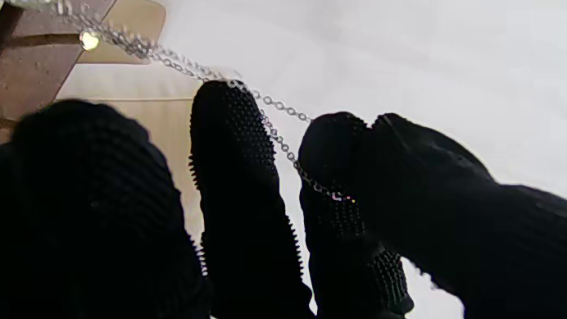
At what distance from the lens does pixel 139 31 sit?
41.4 cm

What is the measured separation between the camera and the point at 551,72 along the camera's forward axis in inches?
19.17

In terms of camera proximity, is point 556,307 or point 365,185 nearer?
point 556,307

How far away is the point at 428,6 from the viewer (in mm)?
478

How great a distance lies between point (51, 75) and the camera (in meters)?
0.211

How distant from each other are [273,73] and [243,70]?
28 mm

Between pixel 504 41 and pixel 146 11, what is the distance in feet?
1.201

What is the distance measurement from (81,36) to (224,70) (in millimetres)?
201

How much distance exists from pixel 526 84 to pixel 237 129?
1.488ft

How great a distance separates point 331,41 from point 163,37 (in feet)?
0.532

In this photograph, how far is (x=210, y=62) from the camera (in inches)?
16.46

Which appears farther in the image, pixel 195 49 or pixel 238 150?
pixel 195 49

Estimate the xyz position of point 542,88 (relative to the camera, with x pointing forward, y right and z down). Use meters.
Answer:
(0.481, 0.266, -0.073)

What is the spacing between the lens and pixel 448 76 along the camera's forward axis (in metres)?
0.462

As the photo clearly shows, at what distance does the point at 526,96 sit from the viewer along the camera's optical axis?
47.5 cm

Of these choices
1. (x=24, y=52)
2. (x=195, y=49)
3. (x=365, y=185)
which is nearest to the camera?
(x=365, y=185)

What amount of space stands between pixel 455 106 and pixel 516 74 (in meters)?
0.082

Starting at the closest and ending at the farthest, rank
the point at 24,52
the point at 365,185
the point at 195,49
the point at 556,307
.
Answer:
the point at 556,307
the point at 365,185
the point at 24,52
the point at 195,49

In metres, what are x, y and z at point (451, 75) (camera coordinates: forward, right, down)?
(0.463, 0.168, -0.084)

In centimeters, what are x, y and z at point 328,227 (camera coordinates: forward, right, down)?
(12.0, 1.2, 1.8)

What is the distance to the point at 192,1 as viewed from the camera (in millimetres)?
430

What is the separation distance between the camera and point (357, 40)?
1.485 feet

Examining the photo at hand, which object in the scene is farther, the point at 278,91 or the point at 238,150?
the point at 278,91
